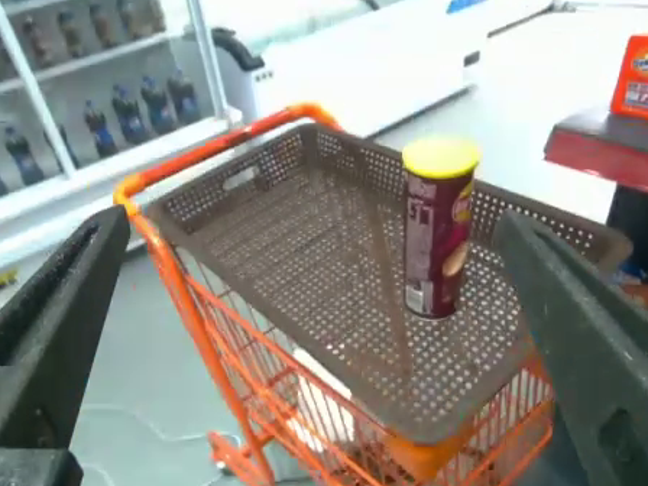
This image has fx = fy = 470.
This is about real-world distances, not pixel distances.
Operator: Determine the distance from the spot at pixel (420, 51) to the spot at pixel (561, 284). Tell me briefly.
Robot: It's about 2.35 m.
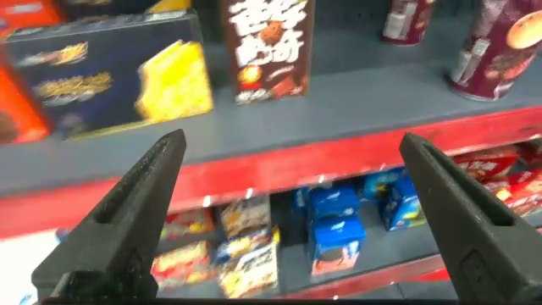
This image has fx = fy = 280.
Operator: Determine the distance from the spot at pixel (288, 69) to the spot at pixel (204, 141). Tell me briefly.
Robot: It's about 0.13 m.
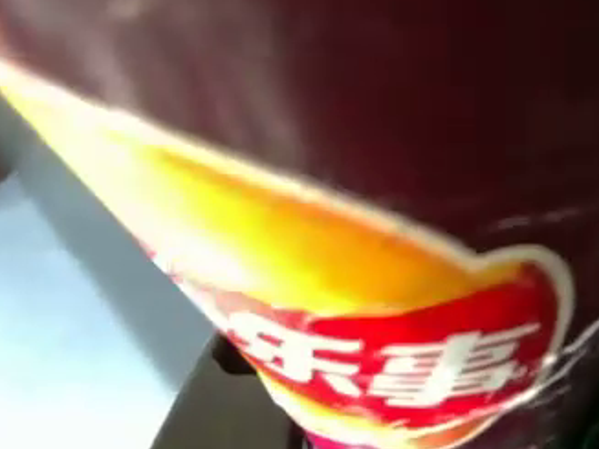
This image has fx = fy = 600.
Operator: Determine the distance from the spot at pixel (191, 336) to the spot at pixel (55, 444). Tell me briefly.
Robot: It's about 0.06 m.
